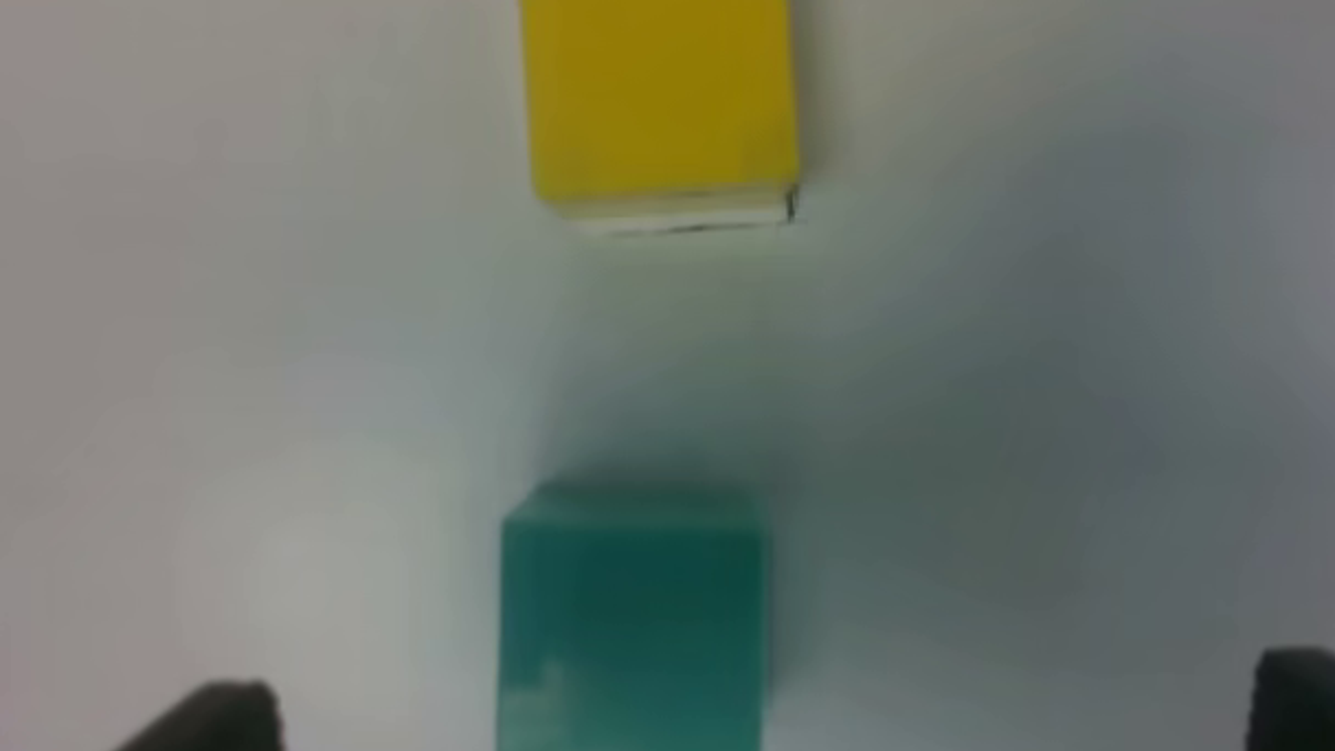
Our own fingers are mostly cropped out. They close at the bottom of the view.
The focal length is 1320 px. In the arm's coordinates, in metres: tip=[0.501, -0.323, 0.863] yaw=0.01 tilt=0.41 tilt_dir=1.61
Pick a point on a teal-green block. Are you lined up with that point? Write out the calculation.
Teal-green block: pixel (629, 633)
Going straight down, the gripper lands at: (735, 618)
Error right in the picture: about -0.015 m
Error up in the picture: about -0.002 m
Picture right, in the arm's axes = (cos(yaw), sin(yaw)) = (cos(0.01), sin(0.01)) = (1.000, 0.010)
Picture up, in the arm's axes = (-sin(yaw), cos(yaw)) = (-0.010, 1.000)
Move = error right * picture right + error up * picture up = -0.015 * (1.000, 0.010) + (-0.002) * (-0.010, 1.000) = (-0.015, -0.002) m
Target = tip + move = (0.501, -0.323) + (-0.015, -0.002) = (0.486, -0.325) m
Distance to move = sqrt((-0.015)^2 + (-0.002)^2) = 0.015 m
Lined up (within 0.02 m)? 0.015 < 0.02, so yes
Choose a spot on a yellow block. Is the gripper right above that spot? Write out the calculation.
Yellow block: pixel (655, 60)
Going straight down, the gripper lands at: (735, 618)
Error right in the picture: about -0.011 m
Error up in the picture: about 0.082 m
Picture right, in the arm's axes = (cos(yaw), sin(yaw)) = (cos(0.01), sin(0.01)) = (1.000, 0.010)
Picture up, in the arm's axes = (-sin(yaw), cos(yaw)) = (-0.010, 1.000)
Move = error right * picture right + error up * picture up = -0.011 * (1.000, 0.010) + 0.082 * (-0.010, 1.000) = (-0.012, 0.082) m
Target = tip + move = (0.501, -0.323) + (-0.012, 0.082) = (0.489, -0.241) m
Distance to move = sqrt((-0.012)^2 + 0.082^2) = 0.083 m
Lined up (within 0.02 m)? 0.083 >= 0.02, so no
